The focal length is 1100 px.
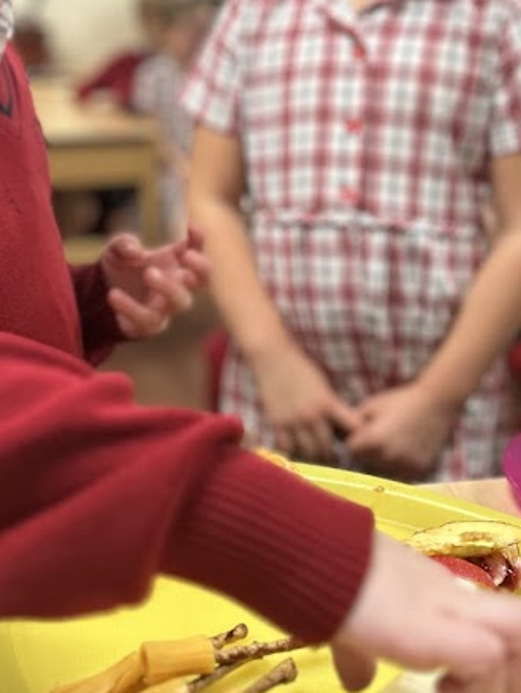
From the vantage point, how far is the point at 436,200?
3.77 ft

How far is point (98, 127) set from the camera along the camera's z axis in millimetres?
3299

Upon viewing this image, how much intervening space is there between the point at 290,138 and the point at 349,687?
753 millimetres

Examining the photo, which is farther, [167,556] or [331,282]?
[331,282]

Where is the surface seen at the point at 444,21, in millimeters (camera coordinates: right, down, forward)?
(190, -336, 1124)

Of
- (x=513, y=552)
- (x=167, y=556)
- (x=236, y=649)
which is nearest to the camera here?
(x=167, y=556)

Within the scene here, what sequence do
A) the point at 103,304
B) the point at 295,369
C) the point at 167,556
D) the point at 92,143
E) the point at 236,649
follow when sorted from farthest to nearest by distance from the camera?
the point at 92,143 → the point at 295,369 → the point at 103,304 → the point at 236,649 → the point at 167,556

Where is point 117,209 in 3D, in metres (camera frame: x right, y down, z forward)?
(-0.51, -0.49, 3.94)

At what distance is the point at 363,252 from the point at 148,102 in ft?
9.01

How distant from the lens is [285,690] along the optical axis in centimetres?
57

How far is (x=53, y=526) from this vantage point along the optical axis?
1.34 ft

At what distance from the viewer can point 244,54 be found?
1208 mm

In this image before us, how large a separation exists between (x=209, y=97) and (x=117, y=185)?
2.50 metres

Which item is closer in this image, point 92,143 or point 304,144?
point 304,144

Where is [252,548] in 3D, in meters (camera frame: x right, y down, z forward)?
(0.00, 0.08, 0.44)

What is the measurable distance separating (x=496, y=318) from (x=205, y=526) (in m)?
0.76

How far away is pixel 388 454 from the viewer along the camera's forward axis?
1.13 metres

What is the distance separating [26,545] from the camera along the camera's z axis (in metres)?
0.41

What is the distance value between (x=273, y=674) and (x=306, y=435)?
596 mm

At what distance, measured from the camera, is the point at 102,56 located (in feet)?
18.2

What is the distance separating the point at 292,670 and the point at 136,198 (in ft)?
11.1

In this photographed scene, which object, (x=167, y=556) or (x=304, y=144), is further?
(x=304, y=144)

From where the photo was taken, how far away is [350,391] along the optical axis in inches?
48.1
